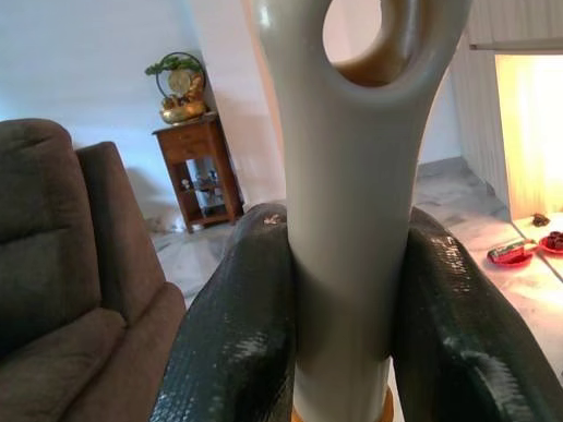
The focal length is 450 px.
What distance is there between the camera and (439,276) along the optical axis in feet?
0.225

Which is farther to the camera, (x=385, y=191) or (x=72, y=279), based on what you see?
(x=72, y=279)

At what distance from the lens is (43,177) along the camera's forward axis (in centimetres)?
82.5

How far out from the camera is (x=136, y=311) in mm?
962

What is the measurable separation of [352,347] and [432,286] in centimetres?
2.0

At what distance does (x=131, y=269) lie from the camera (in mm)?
973

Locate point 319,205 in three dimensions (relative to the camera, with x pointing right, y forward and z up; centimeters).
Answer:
(0.6, 6.6, 0.1)

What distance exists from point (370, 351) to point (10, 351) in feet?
3.054

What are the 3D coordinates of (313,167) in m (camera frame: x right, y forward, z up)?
(0.005, 0.064, 0.006)

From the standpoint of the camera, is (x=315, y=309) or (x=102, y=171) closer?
(x=315, y=309)

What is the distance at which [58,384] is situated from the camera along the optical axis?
788 mm

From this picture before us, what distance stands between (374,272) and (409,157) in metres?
0.019

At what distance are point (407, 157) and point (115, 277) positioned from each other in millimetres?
953

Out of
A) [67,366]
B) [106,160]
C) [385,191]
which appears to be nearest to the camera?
[385,191]

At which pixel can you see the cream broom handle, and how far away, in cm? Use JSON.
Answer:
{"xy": [351, 182], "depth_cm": 6.3}

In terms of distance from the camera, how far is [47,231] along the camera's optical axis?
2.753 ft

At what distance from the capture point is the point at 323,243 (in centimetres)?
6.8

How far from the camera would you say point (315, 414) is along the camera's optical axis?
91 millimetres
